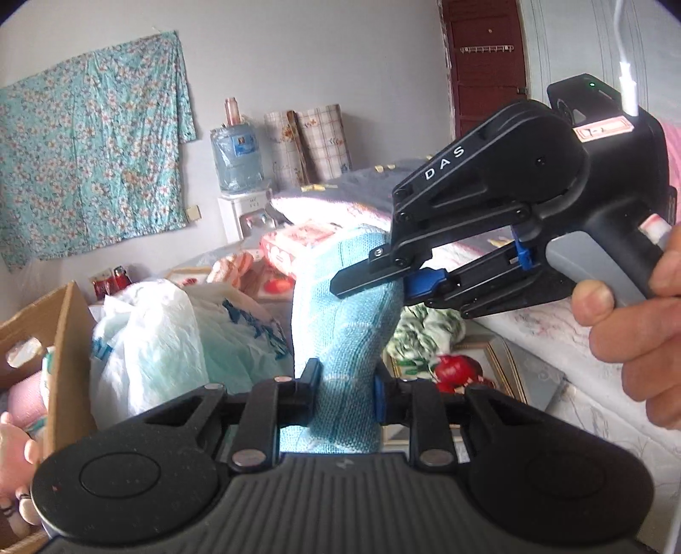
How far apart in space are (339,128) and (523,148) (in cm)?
198.3

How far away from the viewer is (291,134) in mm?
1735

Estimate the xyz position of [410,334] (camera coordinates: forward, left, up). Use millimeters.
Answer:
(347, -74, -48)

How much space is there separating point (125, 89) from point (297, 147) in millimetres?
1133

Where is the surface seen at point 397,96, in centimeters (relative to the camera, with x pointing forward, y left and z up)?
(219.7, -43.6, 157.2)

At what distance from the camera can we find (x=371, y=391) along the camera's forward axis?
0.415 feet

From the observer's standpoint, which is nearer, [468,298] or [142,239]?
[468,298]

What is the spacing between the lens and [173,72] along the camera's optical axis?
128.9 cm

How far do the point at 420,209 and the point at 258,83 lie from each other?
1.99 metres

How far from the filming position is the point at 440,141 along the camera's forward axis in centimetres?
266.4

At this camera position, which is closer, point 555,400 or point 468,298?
point 468,298

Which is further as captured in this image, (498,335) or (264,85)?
(264,85)

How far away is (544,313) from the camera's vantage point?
0.988 ft

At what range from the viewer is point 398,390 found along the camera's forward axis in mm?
108

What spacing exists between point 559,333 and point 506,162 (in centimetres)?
25.9

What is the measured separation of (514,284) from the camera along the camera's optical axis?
18.6 centimetres

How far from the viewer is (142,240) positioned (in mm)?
1584

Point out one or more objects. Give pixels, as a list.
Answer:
- light blue knitted cloth (344,340)
- open cardboard box (64,340)
